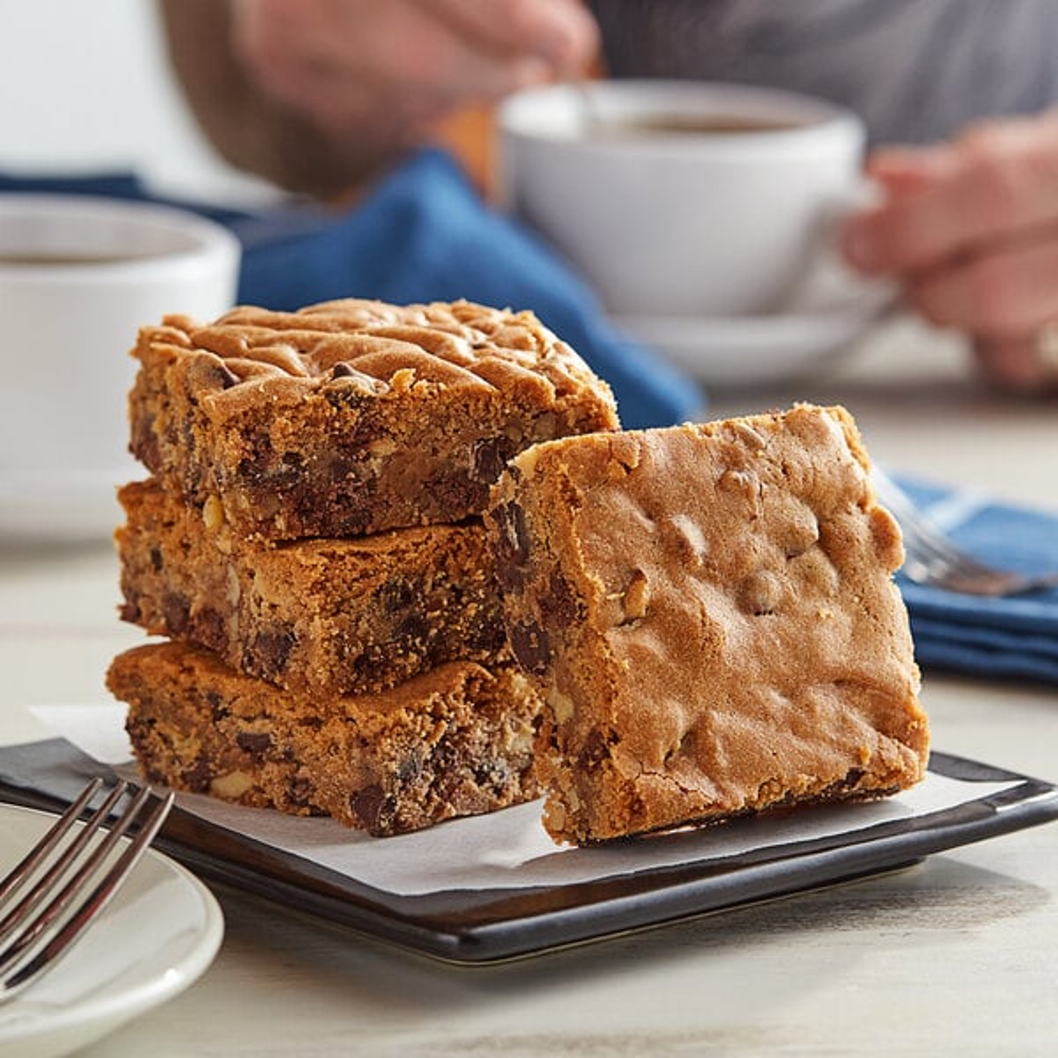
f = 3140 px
**Depth estimate for the white saucer near column 759, row 339, please. Give it in meters. Round it. Just the number.**
0.86

**Does the stack of blondie bar near column 335, row 554 measure less than 0.09 meters from side to side?**
yep

**Pick the farther one: the stack of blondie bar near column 335, row 554 or the white coffee cup near column 679, row 187.**
white coffee cup

**Along the viewing direction, how far away is the white parchment paper near column 499, row 831 in meters? Round it. Just the number.**
0.53

**I'm wondering how far the white saucer near column 759, row 339 is from the white coffee cup near column 679, row 187. Give it in meters. Round it. Just the number.**
0.05

